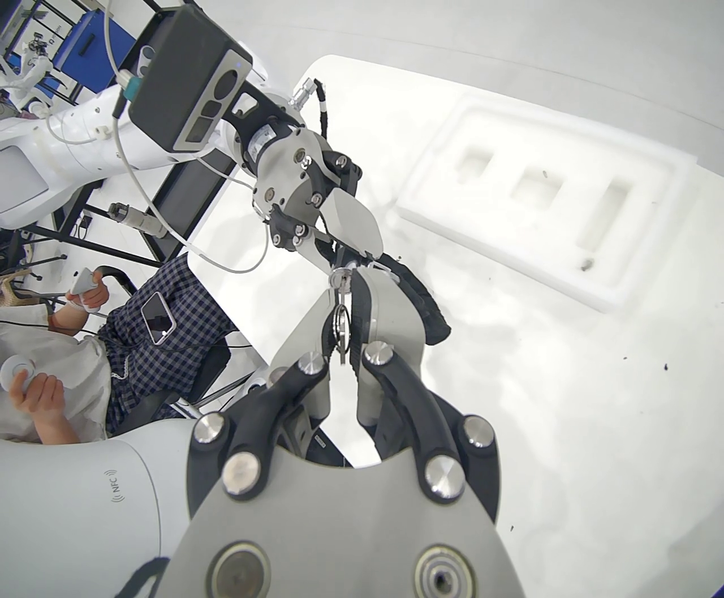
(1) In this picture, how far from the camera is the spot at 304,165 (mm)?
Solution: 196 mm
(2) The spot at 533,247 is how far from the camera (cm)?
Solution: 32.9 cm
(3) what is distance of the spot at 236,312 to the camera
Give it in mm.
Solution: 547 mm
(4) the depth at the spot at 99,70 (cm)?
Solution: 129.2 cm
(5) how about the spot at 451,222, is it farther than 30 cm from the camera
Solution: Yes
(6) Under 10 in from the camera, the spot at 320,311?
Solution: Yes
